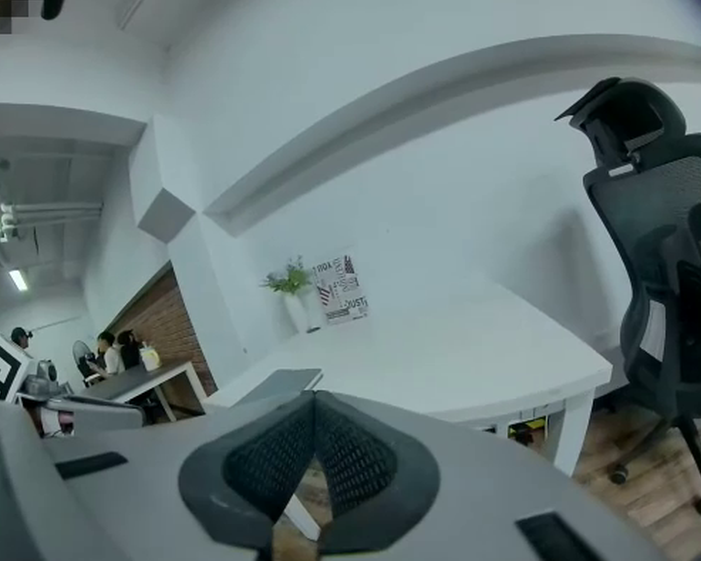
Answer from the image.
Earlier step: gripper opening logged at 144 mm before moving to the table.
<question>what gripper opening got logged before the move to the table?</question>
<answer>The logged gripper opening was 144 mm.</answer>
<question>What depth does the camera see the spot at pixel (390,389) at? Answer in metres. Digits only.</question>
<answer>0.338</answer>
<question>The spot located at (270,389) is how far from the camera? Answer in metres. Digits only.</question>
<answer>0.432</answer>
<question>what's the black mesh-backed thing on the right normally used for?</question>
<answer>sitting on</answer>
<question>Say the depth of the spot at pixel (307,326). Answer in metres. Digits only.</question>
<answer>0.908</answer>
<question>Tell which is farther away: the spot at pixel (181,254) or the spot at pixel (164,341).</question>
<answer>spot at pixel (164,341)</answer>
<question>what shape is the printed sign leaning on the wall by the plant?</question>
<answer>roughly rectangular</answer>
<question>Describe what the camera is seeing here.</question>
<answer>A wide-angle view of a white-walled office with a white table holding a vase of greenery and a printed sign, a black mesh chair on the right, people in the background on the left, and the gripper's dark fingers in the foreground.</answer>
